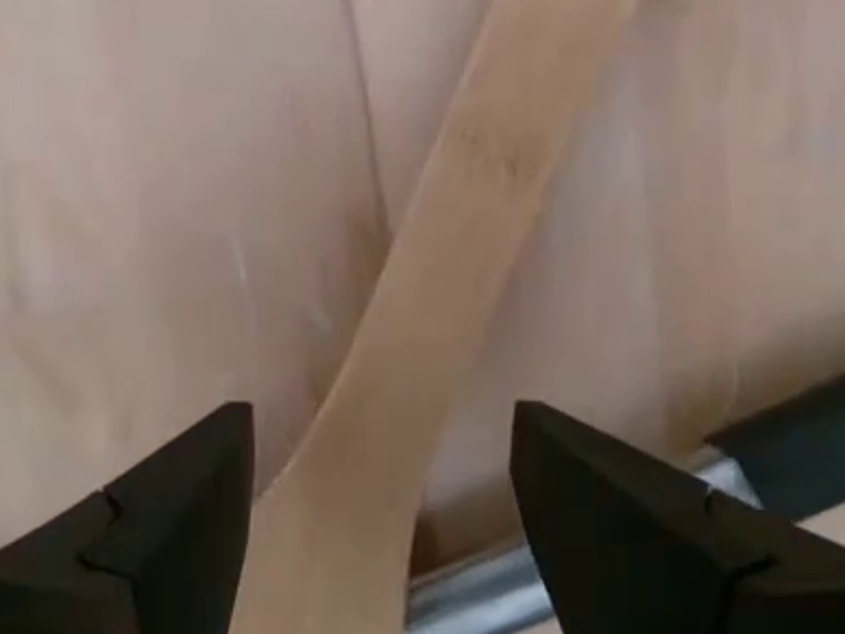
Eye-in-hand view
What movement along the gripper's own three axes takes its tips to the light wooden slotted spatula at (458, 201)?
(A) right: 1.3 cm; up: 3.3 cm; forward: 2.3 cm
(B) right: 1.3 cm; down: 3.3 cm; forward: 2.3 cm
Answer:
A
